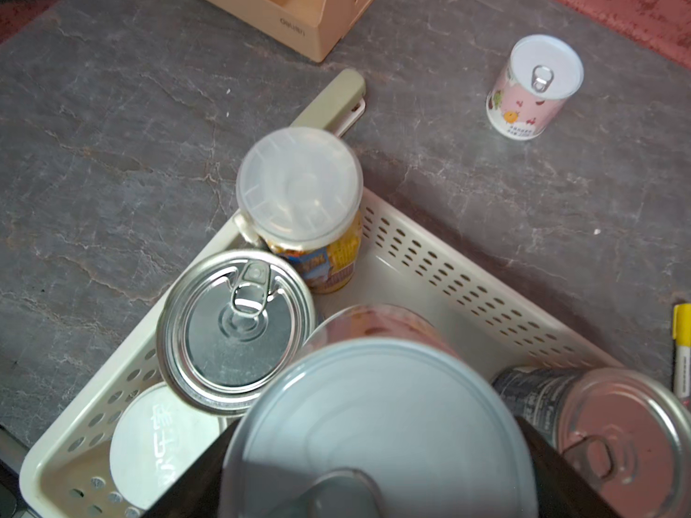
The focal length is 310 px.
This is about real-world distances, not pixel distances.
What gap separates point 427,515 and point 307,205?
0.432 ft

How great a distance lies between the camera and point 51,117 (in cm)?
35.8

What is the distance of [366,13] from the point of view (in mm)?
399

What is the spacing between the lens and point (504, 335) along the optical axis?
0.868ft

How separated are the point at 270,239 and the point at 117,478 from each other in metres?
0.160

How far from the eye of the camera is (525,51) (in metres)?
0.302

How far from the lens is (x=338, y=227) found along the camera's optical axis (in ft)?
0.546

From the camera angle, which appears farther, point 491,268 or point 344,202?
point 491,268

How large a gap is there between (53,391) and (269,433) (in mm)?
309

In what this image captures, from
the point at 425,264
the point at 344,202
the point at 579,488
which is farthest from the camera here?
the point at 425,264

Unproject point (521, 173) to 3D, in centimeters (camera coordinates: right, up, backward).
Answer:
(19.7, 8.9, -33.1)

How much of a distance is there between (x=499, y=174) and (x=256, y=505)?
0.351m

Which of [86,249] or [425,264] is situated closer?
[425,264]

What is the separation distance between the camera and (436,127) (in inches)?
13.74

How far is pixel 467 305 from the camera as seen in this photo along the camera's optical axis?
266 millimetres

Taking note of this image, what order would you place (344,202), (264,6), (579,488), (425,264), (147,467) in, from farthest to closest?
(264,6), (425,264), (147,467), (344,202), (579,488)

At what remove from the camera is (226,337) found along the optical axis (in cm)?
18.3

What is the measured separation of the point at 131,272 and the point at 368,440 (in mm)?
311

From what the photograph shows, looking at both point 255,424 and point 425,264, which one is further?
point 425,264

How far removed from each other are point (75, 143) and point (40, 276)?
13.1 centimetres

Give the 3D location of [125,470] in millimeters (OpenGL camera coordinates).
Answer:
(-126, -114, -195)

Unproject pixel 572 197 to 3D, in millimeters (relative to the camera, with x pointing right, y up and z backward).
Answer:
(251, 63, -322)

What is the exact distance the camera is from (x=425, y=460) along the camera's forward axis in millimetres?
69
